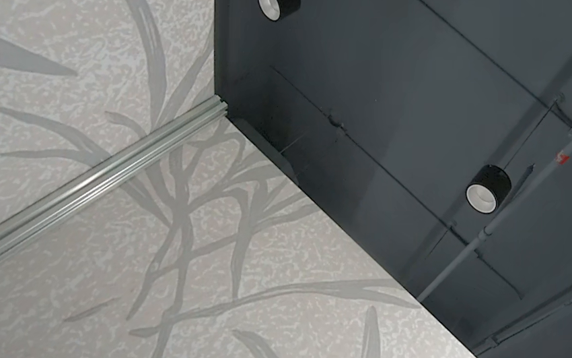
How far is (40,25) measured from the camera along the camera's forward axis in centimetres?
61.3

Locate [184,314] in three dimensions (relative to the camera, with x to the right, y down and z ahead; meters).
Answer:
(-0.149, 0.201, 0.773)

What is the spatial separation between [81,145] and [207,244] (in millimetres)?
237

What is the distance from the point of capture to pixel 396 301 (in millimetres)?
811

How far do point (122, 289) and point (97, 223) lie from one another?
11.6cm

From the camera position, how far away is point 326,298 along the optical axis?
2.640 feet

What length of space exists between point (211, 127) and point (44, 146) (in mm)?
290

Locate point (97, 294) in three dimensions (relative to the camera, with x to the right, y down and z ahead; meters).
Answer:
(-0.273, 0.166, 0.776)

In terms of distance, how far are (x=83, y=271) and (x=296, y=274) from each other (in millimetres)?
328

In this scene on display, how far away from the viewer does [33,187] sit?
78.4 cm

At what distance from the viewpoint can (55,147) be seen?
2.494ft

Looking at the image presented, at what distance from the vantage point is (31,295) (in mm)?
769

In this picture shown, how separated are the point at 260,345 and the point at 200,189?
0.285m

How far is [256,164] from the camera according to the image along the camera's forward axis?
922mm

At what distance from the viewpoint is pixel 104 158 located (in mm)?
847

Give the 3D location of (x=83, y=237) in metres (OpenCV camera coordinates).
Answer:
(-0.308, 0.088, 0.819)

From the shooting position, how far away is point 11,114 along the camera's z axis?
26.44 inches
